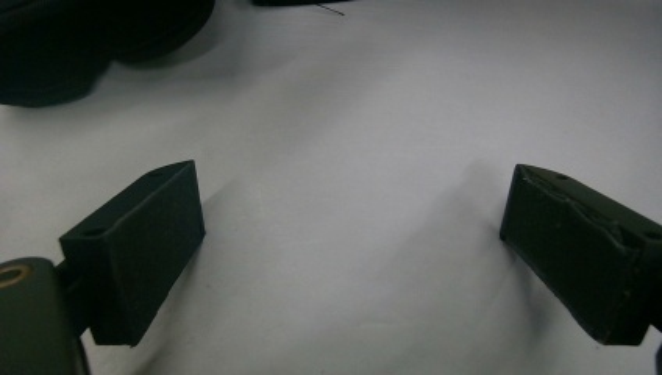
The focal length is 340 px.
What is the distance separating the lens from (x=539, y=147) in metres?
0.12

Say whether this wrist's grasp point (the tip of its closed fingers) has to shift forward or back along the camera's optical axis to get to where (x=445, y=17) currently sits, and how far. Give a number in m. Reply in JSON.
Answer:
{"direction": "forward", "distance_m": 0.032}

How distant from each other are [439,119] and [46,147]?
0.13 meters

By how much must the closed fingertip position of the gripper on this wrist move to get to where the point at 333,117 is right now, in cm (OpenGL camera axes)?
(-0.4, 1.9, -0.9)

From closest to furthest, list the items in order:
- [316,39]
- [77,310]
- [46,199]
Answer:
[77,310] < [46,199] < [316,39]

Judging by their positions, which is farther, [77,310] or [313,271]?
[313,271]

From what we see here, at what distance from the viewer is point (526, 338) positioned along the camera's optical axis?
0.09 meters

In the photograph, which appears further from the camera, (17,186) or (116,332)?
(17,186)

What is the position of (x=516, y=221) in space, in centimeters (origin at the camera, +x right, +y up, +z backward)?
(4.7, -0.8, -8.5)

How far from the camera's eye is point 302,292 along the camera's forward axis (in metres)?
0.09

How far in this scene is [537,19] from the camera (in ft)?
0.46

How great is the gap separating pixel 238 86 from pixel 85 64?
0.178 ft

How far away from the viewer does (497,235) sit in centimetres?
10.2

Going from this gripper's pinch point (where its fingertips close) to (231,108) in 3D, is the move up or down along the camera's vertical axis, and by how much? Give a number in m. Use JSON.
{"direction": "up", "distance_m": 0.023}

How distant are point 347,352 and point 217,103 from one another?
0.293ft

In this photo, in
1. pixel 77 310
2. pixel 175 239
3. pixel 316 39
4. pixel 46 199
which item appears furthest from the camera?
pixel 316 39

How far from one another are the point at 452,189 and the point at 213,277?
0.08 m

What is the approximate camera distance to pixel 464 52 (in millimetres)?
133

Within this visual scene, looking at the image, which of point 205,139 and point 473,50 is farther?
point 473,50

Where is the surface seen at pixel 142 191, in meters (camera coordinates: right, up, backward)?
(-0.040, -0.001, -0.072)

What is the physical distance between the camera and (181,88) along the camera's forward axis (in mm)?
120

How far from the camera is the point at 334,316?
0.297 ft

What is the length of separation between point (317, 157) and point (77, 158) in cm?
7.7

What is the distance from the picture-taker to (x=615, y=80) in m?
0.13

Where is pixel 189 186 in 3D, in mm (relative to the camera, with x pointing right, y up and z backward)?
(-35, 0, -84)

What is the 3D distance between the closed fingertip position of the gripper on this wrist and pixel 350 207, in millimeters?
11

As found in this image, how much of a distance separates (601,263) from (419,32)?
0.11 m
